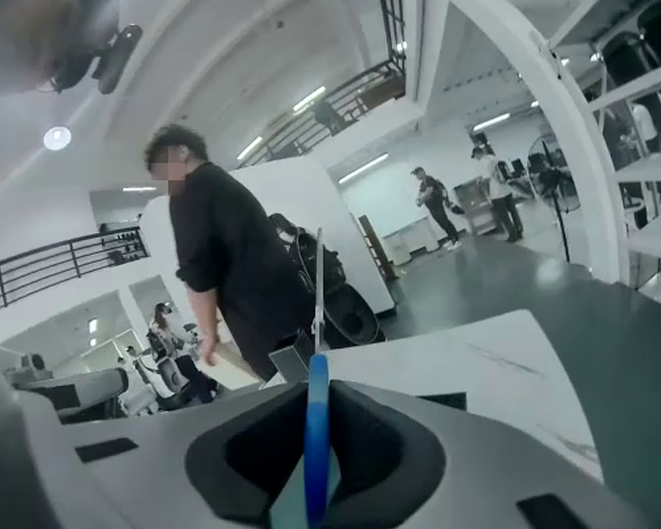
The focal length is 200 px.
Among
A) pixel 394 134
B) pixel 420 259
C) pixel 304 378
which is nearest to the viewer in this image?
pixel 304 378

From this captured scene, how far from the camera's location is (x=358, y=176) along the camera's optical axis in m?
4.508

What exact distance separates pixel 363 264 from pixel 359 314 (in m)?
0.902

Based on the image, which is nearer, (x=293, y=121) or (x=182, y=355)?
(x=182, y=355)

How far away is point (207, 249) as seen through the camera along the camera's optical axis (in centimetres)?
56.4

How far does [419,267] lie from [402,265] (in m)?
0.648

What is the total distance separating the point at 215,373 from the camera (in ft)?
2.578

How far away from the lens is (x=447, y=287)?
2.305 metres

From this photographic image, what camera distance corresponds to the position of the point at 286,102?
547.5 cm

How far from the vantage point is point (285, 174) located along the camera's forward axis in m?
2.220

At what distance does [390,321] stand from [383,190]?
327.5cm

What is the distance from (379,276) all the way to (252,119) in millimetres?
6536

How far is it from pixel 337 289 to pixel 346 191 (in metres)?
3.813

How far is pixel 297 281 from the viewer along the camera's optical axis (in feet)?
2.524

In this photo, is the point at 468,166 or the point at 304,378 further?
the point at 468,166

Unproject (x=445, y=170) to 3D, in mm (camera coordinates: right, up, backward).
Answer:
(2523, 2090, -3908)

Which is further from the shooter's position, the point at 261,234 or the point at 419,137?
the point at 419,137

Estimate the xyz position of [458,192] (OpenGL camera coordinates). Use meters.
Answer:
(2.799, 1.595, -3.893)

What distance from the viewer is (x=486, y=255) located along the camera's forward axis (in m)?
2.578

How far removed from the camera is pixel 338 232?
2.220m

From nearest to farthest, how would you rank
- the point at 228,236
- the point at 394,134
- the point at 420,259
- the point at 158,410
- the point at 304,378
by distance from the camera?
the point at 304,378 → the point at 228,236 → the point at 158,410 → the point at 394,134 → the point at 420,259

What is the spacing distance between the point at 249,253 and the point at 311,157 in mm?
1872

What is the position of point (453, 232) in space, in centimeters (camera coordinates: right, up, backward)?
(249.5, 67.4, -372.5)
